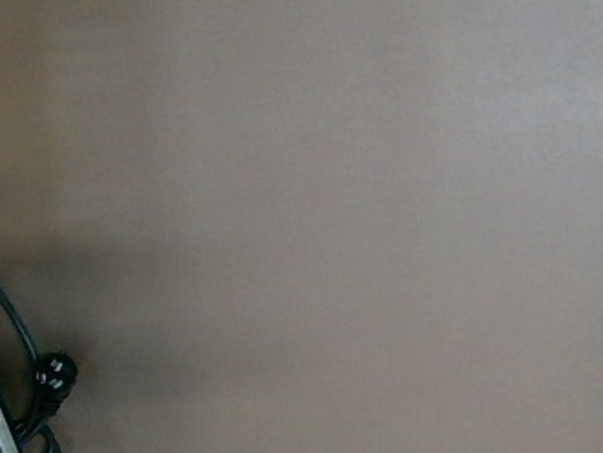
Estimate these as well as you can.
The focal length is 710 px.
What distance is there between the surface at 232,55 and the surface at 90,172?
14.6 centimetres

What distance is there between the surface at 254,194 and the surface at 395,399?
20.9 centimetres

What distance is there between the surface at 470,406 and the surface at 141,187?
32.8 centimetres

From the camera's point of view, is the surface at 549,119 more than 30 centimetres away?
yes

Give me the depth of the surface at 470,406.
59.1 centimetres

